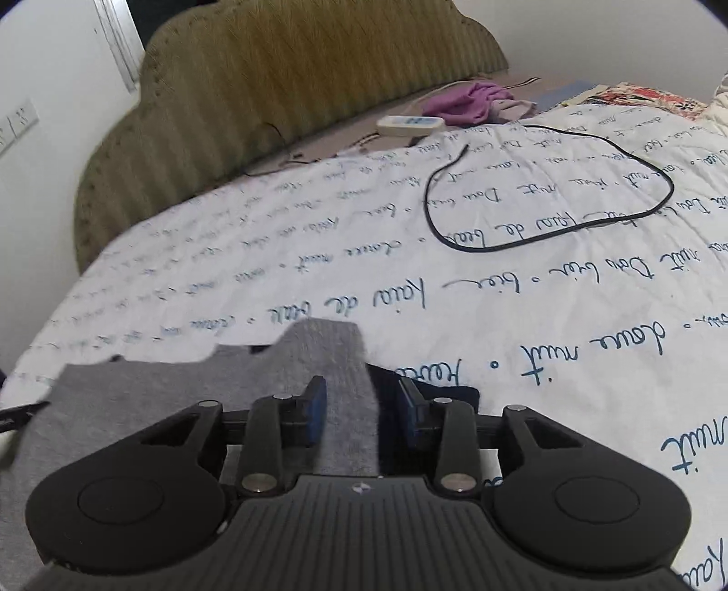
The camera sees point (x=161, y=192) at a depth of 77.9 cm.
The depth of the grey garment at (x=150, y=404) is 18.6 cm.
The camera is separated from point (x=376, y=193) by 36.8 cm.
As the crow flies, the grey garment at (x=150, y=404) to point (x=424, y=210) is 28.0 cm.
